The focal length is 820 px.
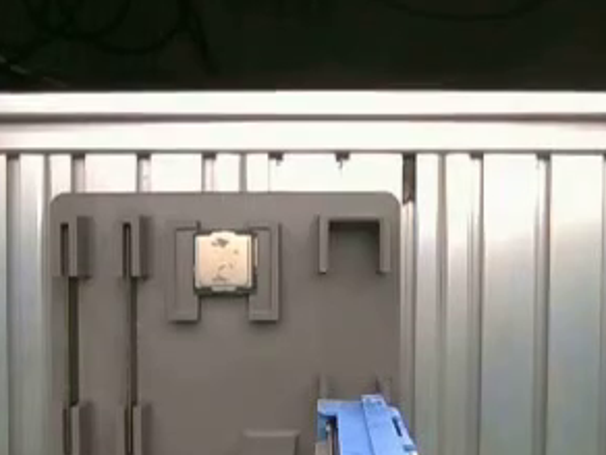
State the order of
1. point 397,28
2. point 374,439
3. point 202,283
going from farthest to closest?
point 397,28 > point 202,283 > point 374,439

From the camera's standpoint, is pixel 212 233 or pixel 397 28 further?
pixel 397 28

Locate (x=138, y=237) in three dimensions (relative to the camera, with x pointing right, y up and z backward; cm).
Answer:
(-9.3, -0.6, -46.6)

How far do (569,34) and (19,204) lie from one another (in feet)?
3.457

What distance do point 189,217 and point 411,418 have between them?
178 mm

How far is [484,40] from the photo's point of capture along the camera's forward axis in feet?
4.340

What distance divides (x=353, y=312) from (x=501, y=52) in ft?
3.097

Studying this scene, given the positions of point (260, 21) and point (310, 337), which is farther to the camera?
point (260, 21)

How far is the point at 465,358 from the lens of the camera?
0.487 metres

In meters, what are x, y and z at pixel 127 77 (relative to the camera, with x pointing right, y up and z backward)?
(-0.283, 0.239, -1.346)

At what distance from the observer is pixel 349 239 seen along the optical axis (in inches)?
19.10

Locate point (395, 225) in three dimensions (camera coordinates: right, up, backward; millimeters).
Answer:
(54, 1, -484)

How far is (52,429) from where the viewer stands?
0.467 meters

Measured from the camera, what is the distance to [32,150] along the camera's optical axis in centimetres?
50.1

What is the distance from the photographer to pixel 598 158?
1.607 ft

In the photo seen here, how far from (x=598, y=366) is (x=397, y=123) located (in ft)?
0.618

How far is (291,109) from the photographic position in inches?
19.52

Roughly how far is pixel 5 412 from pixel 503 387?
0.303m

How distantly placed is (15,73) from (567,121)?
3.554ft

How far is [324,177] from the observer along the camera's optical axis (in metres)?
0.494

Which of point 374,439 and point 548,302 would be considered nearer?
point 374,439

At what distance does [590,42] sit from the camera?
1318 mm

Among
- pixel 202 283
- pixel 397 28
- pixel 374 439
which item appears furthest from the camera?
pixel 397 28
